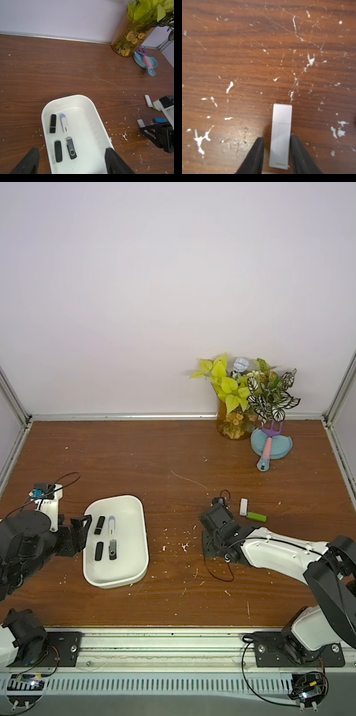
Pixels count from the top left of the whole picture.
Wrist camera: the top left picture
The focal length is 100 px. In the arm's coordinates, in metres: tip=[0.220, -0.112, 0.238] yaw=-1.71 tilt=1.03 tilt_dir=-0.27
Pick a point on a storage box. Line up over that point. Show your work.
Storage box: at (87, 128)
Spot straight below the gripper: (56, 153)
Error right in the picture ~ 0.099 m
Error up in the picture ~ 0.069 m
Picture right, in the arm's axes = (cos(yaw), sin(yaw)) = (cos(-1.71), sin(-1.71)) = (-0.139, -0.990)
Picture up, in the arm's axes = (-sin(yaw), cos(yaw)) = (0.990, -0.139)
Move = error right * picture right + error up * picture up = 0.099 * (-0.139, -0.990) + 0.069 * (0.990, -0.139) = (0.055, -0.108) m
New position = tip + move = (0.220, -0.112) + (0.055, -0.108) = (0.275, -0.220) m
Distance to move = sqrt(0.055**2 + (-0.108)**2) = 0.121 m
Lined up before the move (within 0.02 m)? 0.121 >= 0.02, so no
